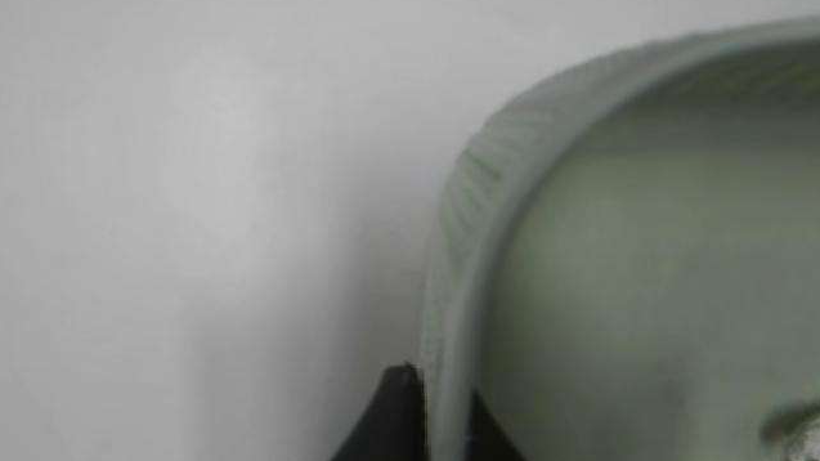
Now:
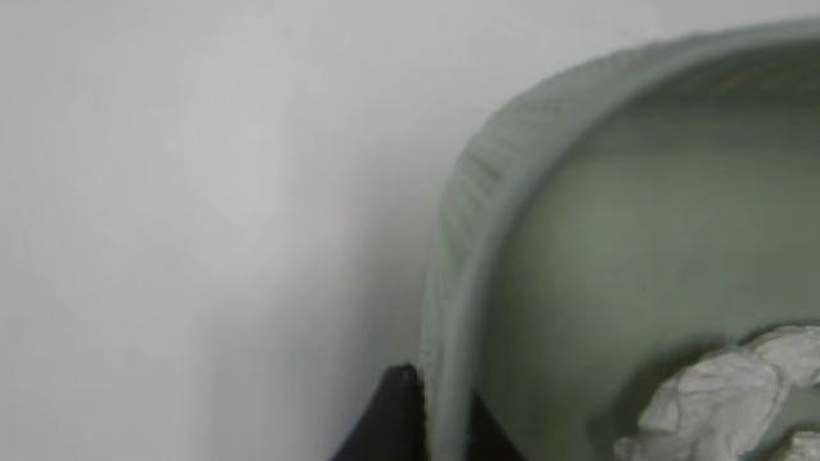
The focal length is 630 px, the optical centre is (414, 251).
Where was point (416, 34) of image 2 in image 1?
[317, 18]
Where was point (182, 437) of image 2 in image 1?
[103, 434]
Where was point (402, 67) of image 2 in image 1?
[305, 52]
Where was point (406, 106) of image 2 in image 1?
[311, 91]
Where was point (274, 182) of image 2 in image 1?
[182, 173]
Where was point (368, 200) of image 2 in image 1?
[280, 186]
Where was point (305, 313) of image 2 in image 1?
[222, 303]
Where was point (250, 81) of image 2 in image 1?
[150, 73]
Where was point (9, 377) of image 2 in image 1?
out of view
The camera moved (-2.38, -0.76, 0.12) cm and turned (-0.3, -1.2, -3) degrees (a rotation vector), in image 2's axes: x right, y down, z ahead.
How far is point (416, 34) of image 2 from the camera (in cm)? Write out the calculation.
Same point in image 1: (317, 18)
Lens distortion: small
Without the rotation = (317, 18) rotated by (0.3, 1.2, 3) degrees = (343, 10)
Parallax in x = 343 - 416 = -73 px
Pixels from centre = 343 - 414 = -71 px
Depth = (focal length × move right - pixels from centre × move ahead) / parallax = (630 × (-2.38) - (-71) × 0.12) / (-73) = (-1499.4 - (-8.52)) / (-73) = -1490.88 / (-73) = 20.4 cm
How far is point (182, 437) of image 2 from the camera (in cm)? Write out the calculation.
Same point in image 1: (103, 434)
Lens distortion: small
Without the rotation = (103, 434) rotated by (0.3, 1.2, 3) degrees = (111, 413)
Parallax in x = 111 - 182 = -71 px
Pixels from centre = 111 - 414 = -303 px
Depth = (focal length × move right - pixels from centre × move ahead) / parallax = (630 × (-2.38) - (-303) × 0.12) / (-71) = (-1499.4 - (-36.36)) / (-71) = -1463.04 / (-71) = 20.6 cm
